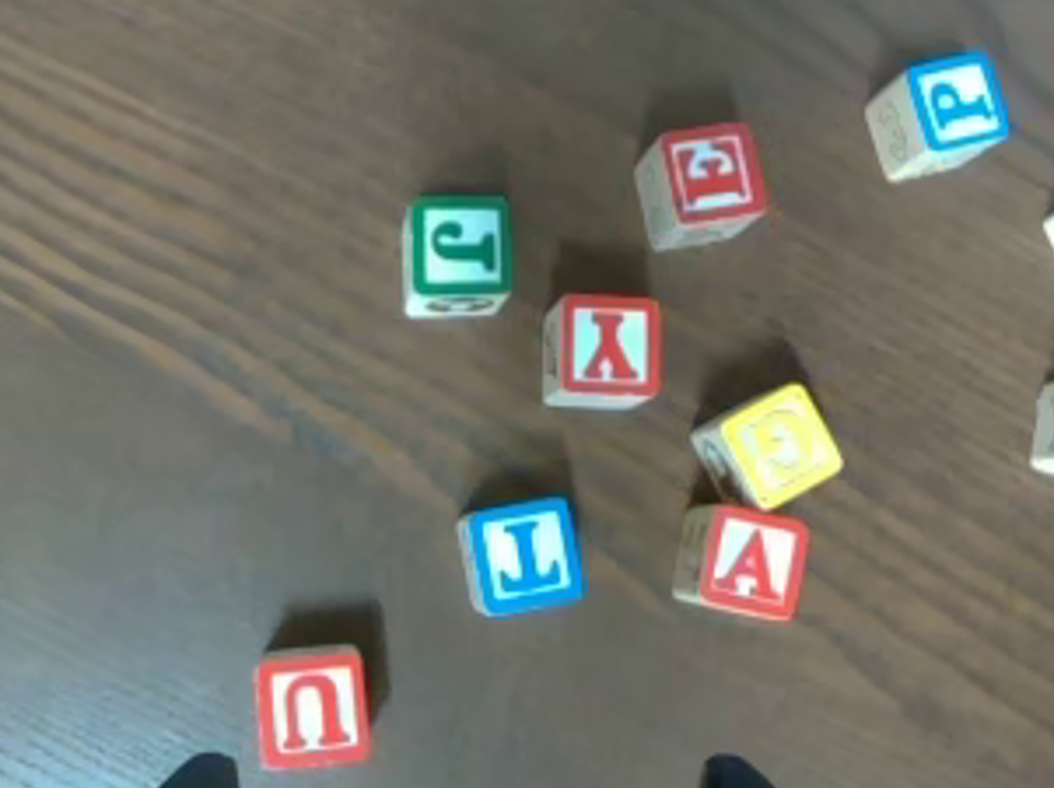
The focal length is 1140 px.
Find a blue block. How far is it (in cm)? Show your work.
Pixel: (523, 544)
Endpoints: (512, 504), (531, 611)
Span in pixels = sqrt((531 - 512)**2 + (611 - 504)**2) = 109 px
True span ~ 3.2 cm
Distance = focal length * true span / span in pixels = 1140 * 3.2 / 109 = 33.5 cm
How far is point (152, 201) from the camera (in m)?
0.363
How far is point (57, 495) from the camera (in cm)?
34.9
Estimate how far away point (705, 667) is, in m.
0.366
